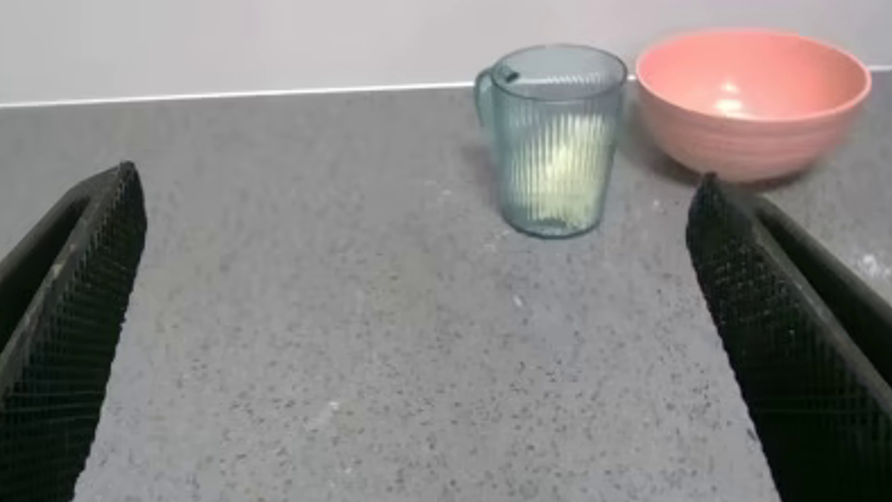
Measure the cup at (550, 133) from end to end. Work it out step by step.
True span ≈ 13.2 cm
Opposite edges: (550, 46), (550, 238)
Span in pixels = 238 - 46 = 192 px
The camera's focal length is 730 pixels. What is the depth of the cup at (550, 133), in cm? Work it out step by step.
Depth = focal length * true span / span in pixels = 730 * 13.2 / 192 = 50.2 cm
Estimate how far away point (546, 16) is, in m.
0.668
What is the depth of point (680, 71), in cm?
56.5
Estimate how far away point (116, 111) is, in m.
0.765
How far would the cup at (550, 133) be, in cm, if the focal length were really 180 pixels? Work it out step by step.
Depth = focal length * true span / span in pixels = 180 * 13.2 / 192 = 12.4 cm
